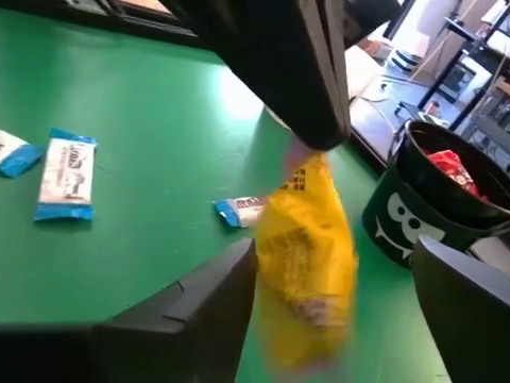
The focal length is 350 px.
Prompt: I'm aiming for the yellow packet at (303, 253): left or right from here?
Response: left

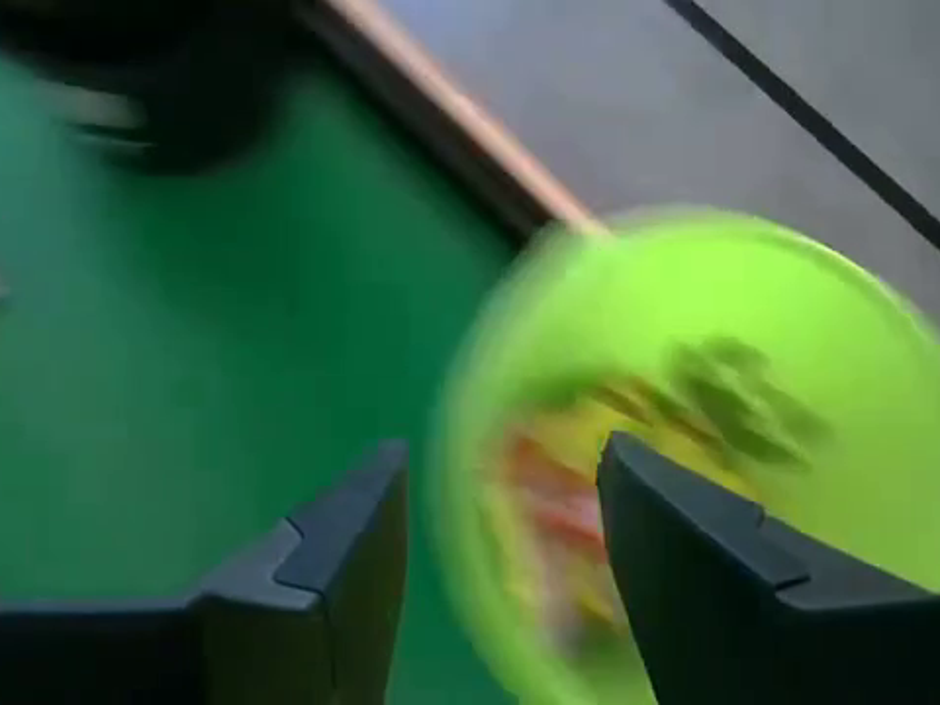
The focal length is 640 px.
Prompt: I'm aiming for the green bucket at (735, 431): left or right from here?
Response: right

